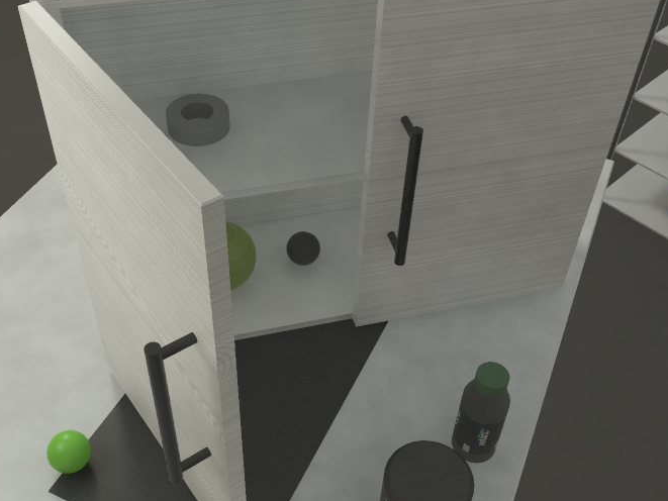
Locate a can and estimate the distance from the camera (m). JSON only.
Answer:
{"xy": [423, 496], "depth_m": 0.666}

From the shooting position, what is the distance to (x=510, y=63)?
723 millimetres

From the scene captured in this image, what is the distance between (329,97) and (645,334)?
1.383 meters

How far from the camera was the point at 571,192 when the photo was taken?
0.864 metres

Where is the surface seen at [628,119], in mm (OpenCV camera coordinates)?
(918, -409, 2597)

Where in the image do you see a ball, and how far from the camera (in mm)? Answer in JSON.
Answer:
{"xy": [303, 247], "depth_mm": 952}

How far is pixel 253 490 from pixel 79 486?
163 mm

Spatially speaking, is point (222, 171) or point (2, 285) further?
point (2, 285)

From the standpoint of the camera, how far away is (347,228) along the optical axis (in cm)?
102.7

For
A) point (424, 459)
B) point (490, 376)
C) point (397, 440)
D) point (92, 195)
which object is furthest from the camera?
point (397, 440)

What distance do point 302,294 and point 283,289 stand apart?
0.023m

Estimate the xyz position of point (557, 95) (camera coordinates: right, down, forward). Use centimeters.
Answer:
(20.5, -14.3, 76.4)

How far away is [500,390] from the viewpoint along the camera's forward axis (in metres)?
0.743

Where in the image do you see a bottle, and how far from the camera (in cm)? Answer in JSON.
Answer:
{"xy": [482, 413], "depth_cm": 75.8}

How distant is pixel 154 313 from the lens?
2.022 ft

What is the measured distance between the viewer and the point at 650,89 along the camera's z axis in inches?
82.92

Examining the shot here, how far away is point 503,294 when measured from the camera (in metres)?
0.957

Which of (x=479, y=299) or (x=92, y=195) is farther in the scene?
(x=479, y=299)

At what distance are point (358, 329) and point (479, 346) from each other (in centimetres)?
13.5

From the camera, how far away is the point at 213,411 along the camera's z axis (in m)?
0.590
